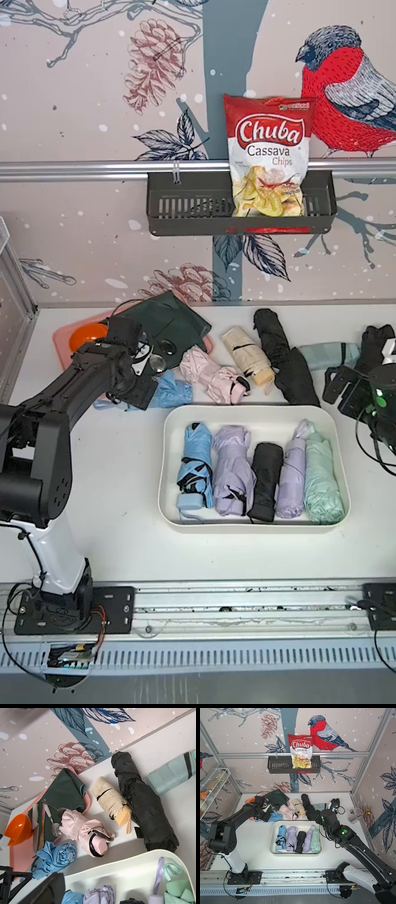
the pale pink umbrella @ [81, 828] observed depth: 43.2 cm
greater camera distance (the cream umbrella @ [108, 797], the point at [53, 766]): the point at [53, 766]
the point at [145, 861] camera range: 32.1 cm
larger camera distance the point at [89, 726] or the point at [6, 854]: the point at [6, 854]
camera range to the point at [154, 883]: 30.4 cm
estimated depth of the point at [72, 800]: 58.6 cm
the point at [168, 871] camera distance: 27.1 cm
